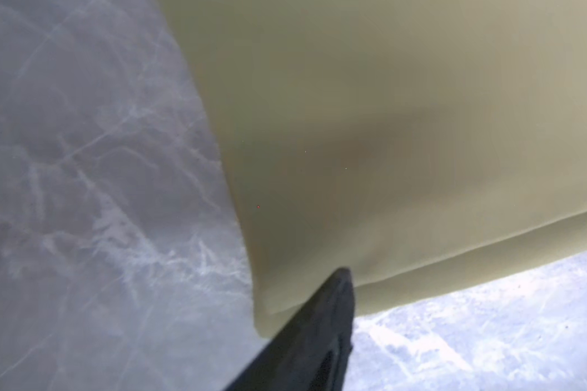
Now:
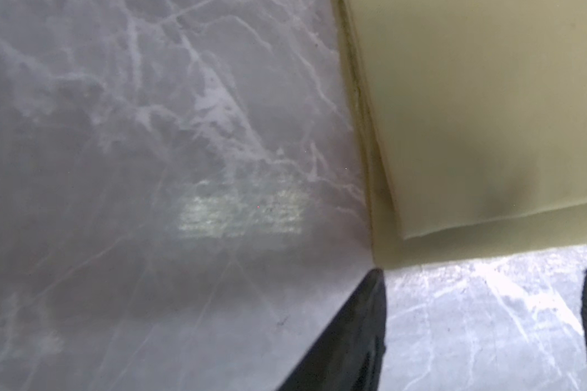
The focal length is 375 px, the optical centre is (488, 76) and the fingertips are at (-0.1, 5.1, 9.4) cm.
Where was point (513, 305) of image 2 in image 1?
[397, 352]
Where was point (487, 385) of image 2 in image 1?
out of view
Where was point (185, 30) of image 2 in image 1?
[80, 166]
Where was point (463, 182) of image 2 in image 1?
[322, 258]
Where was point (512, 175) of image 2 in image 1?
[371, 245]
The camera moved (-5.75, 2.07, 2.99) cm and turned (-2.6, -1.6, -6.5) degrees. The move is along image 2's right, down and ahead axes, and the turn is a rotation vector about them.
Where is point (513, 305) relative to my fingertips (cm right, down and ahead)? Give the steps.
Same point in image 1: (397, 352)
Lens distortion: small
Without the rotation = (397, 352) rotated by (2.6, 1.6, 6.5) degrees = (382, 314)
Shift in x = 382 - 513 = -131 px
Pixels from centre = 382 - 488 = -106 px
Depth = (focal length * move right - pixels from centre * move ahead) / shift = (375 * (-5.75) - (-106) * 2.99) / (-131) = (-2156.25 - (-316.94)) / (-131) = -1839.31 / (-131) = 14.0 cm
Right of the camera: about 1.0 cm
Down from the camera: about 8.0 cm
From the fingertips = (right, down, depth) - fingertips = (1.0, 8.0, 14.0) - (-0.1, 5.1, 9.4) = (1.1, 2.9, 4.6) cm
Between the fingers? no
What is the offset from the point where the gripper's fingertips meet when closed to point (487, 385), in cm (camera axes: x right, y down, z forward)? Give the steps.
Same point in image 1: out of view, so can't triangulate
Depth by eye: about 13.9 cm
Right of the camera: about 0.0 cm
Down from the camera: about 10.8 cm
From the fingertips = (right, down, depth) - fingertips = (0.0, 10.8, 13.9) - (-0.1, 5.1, 9.4) = (0.1, 5.7, 4.5) cm
Between the fingers? no
